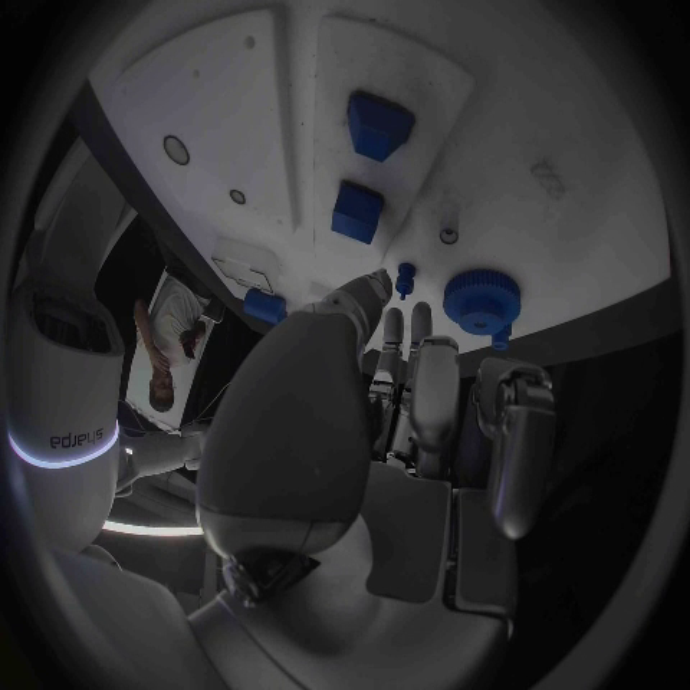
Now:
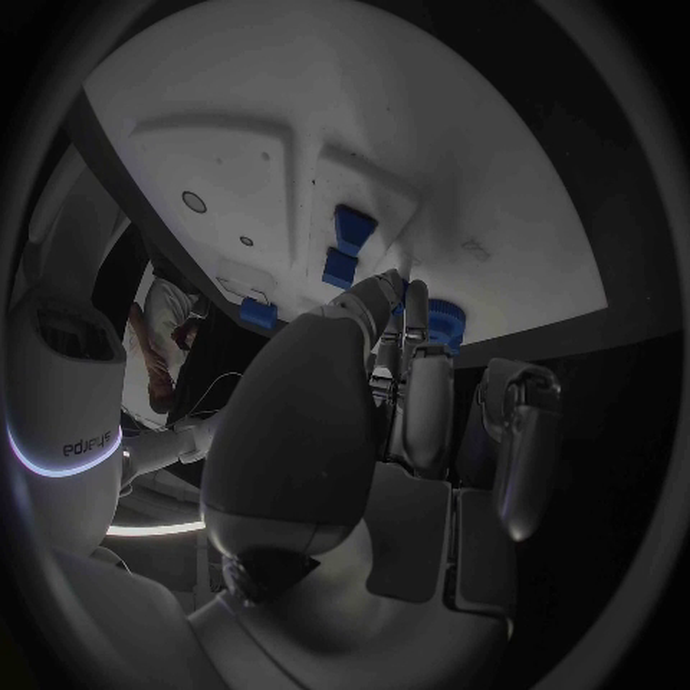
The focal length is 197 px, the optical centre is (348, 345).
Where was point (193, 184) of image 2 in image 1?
[173, 123]
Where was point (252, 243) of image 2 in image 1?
[244, 199]
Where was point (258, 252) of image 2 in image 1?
[253, 212]
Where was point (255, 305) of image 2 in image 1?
[259, 296]
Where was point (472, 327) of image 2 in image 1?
[527, 308]
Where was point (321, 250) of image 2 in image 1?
[330, 187]
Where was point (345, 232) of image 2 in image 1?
[365, 117]
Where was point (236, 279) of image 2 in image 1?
[233, 259]
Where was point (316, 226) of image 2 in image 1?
[323, 143]
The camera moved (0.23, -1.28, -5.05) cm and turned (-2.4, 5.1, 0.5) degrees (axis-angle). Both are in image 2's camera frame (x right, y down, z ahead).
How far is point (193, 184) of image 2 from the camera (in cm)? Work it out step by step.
In image 1: (173, 123)
Lens distortion: too large to triangulate
Estimated depth ≈ 9.1 cm
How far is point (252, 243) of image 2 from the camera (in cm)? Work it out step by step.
In image 1: (244, 199)
Lens distortion: too large to triangulate
Estimated depth ≈ 14.7 cm
